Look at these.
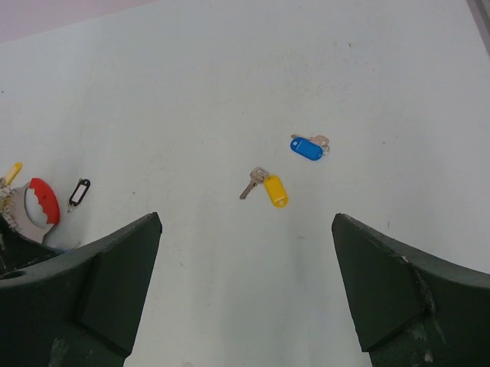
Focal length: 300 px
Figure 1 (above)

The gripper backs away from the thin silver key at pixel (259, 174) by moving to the left.
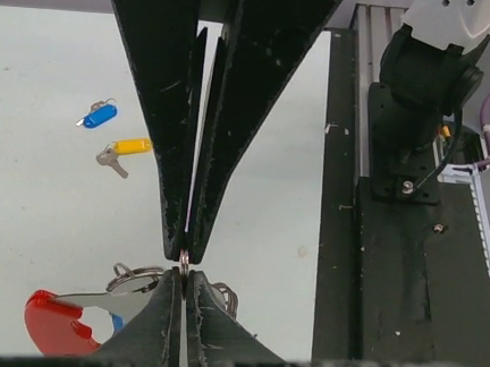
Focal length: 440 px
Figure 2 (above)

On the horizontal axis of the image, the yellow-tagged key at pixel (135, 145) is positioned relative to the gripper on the left.
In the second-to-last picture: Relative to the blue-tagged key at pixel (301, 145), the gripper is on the left.
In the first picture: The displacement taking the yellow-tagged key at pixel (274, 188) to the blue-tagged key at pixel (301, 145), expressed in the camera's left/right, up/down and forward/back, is 40 millimeters to the right, 59 millimeters up and 13 millimeters forward.
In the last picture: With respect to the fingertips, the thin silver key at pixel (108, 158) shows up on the left side of the frame.
